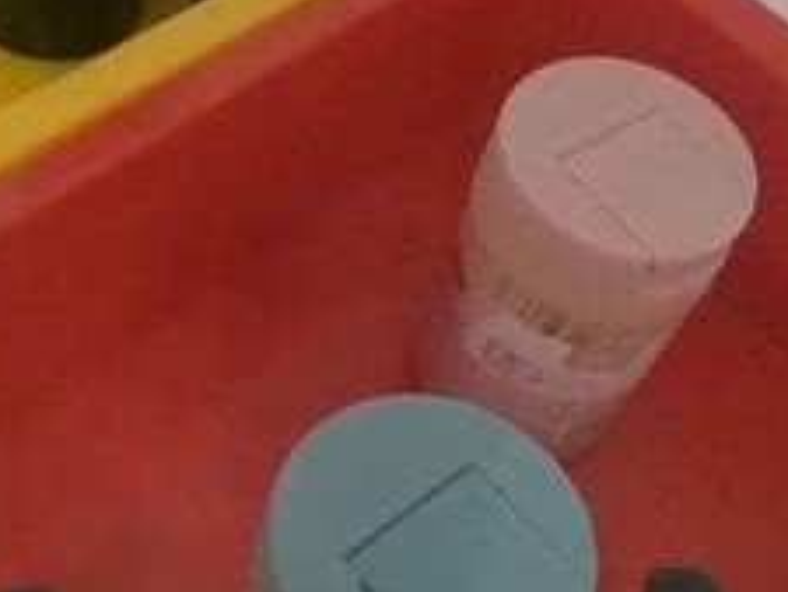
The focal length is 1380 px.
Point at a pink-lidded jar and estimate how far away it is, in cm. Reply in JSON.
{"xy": [614, 197], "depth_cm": 24.6}
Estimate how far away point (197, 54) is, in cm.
26.7
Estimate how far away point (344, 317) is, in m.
0.32
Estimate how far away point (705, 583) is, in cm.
16.9
